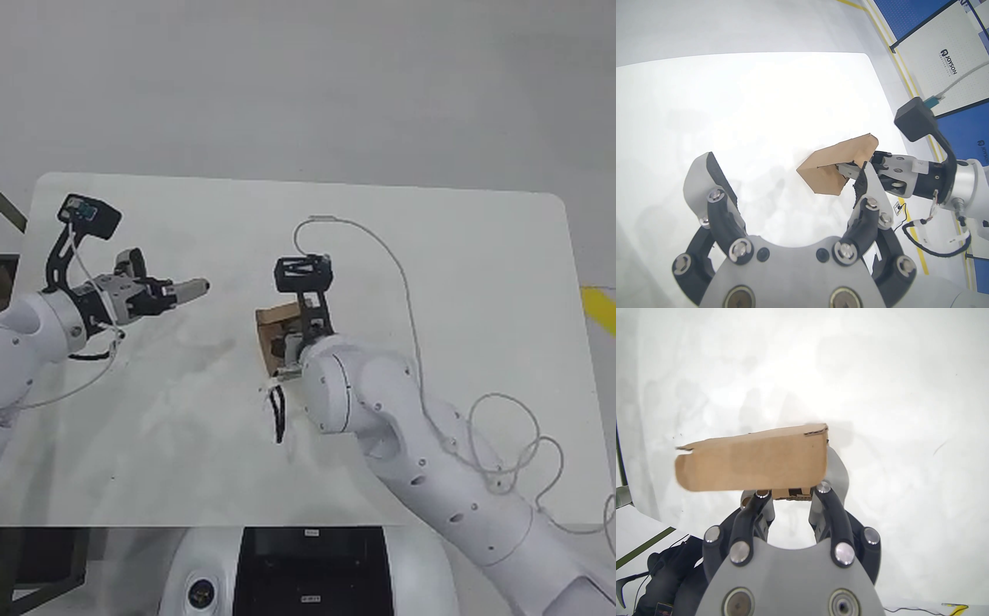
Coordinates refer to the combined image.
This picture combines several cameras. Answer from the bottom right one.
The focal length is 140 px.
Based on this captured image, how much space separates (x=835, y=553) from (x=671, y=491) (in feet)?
1.310

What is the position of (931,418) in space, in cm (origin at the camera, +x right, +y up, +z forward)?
(18.4, 5.4, 16.8)

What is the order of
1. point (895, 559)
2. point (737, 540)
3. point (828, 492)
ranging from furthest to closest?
point (895, 559) → point (828, 492) → point (737, 540)

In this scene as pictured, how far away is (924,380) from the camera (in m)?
0.159

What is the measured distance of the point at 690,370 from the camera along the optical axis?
0.230m

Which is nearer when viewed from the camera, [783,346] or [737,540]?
[737,540]

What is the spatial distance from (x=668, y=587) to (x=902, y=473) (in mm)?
959

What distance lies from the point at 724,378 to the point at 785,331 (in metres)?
0.118

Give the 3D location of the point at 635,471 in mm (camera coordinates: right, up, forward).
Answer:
(-396, -33, 333)

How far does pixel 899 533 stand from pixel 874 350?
0.913ft

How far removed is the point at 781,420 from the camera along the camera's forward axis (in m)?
0.217

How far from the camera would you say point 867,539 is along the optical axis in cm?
6.5

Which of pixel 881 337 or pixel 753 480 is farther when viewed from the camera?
pixel 881 337

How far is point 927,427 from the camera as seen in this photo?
172 millimetres

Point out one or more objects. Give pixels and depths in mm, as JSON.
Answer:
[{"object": "carton", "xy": [752, 463], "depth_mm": 78}]

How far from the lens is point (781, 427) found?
8.63 inches

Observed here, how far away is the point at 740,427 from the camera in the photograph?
0.773ft

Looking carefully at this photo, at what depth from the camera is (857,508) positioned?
0.224 meters
